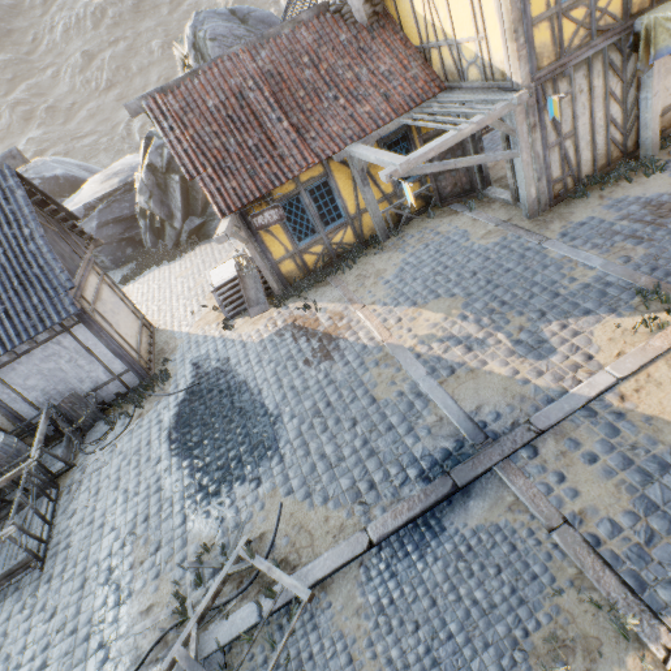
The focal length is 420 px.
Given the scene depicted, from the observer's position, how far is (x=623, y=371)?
6.25 m

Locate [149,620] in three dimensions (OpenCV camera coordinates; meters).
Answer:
(-2.80, 4.25, 6.54)

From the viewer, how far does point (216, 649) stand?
585 cm

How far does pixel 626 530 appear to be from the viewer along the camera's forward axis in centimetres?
498

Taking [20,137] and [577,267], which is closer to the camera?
[577,267]

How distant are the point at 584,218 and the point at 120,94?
64.6 meters

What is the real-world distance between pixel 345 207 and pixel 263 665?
965 cm

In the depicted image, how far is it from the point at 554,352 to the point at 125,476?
886 centimetres

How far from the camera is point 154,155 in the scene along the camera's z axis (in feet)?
57.9

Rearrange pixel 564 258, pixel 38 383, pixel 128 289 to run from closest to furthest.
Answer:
1. pixel 564 258
2. pixel 38 383
3. pixel 128 289

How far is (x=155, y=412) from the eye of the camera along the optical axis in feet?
34.1

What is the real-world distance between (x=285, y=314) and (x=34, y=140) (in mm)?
55996

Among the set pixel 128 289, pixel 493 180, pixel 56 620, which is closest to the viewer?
pixel 56 620

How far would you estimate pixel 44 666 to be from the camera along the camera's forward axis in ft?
22.1

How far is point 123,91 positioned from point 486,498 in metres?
67.8

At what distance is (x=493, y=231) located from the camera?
1017 cm

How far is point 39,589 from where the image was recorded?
25.8 feet

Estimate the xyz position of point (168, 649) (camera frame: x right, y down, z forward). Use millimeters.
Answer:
(-2338, 4362, 6128)

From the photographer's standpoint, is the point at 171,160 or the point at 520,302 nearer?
the point at 520,302

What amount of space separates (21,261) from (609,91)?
13.5m

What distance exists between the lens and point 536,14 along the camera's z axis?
24.4ft

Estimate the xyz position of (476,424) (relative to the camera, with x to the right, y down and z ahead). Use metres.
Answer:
(2.20, 1.37, 6.67)

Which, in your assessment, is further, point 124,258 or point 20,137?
point 20,137
